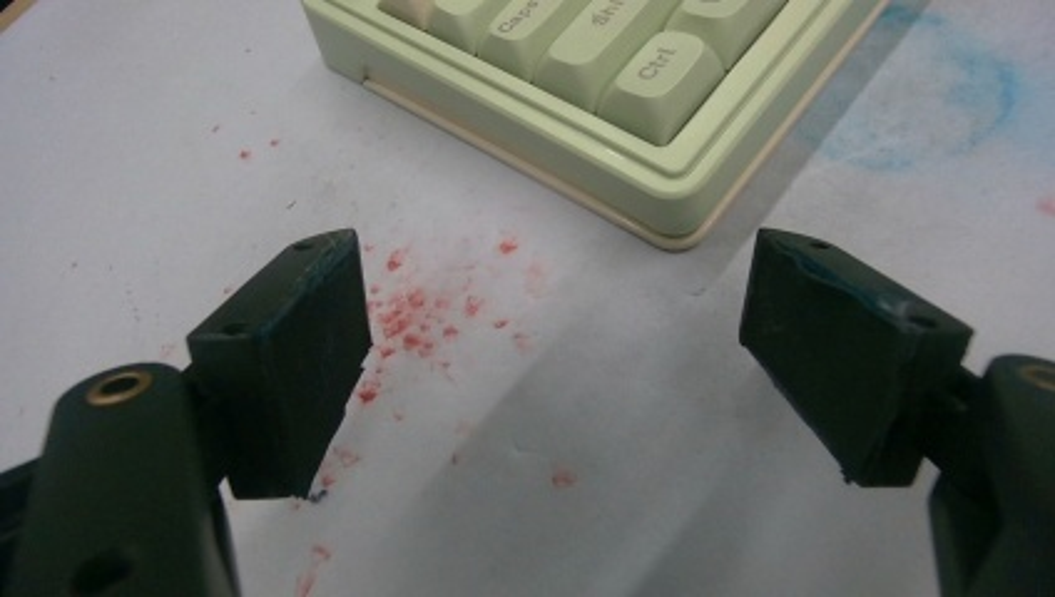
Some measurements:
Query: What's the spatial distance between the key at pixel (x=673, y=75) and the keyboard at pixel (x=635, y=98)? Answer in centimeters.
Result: 0.8 centimeters.
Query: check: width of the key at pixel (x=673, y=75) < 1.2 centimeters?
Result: No.
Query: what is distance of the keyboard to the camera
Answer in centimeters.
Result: 10.9 centimeters.
